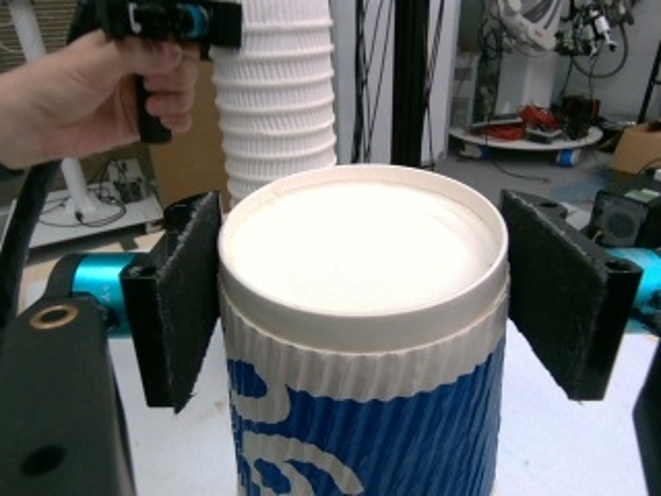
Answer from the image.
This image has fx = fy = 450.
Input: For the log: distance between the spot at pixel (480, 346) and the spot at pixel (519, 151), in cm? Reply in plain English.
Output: Just about 325.1 centimetres.
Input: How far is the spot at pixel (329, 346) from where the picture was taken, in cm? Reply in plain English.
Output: It's 7.5 centimetres away.
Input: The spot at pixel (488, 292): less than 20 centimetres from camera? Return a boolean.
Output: true
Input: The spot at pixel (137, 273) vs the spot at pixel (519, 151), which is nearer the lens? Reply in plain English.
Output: The spot at pixel (137, 273) is closer to the camera.
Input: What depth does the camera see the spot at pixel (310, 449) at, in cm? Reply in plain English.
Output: Roughly 8.3 centimetres.
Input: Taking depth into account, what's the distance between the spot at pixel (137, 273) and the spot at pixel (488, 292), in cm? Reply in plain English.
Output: They're about 6.1 centimetres apart.
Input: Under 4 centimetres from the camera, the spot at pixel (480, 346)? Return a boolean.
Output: false
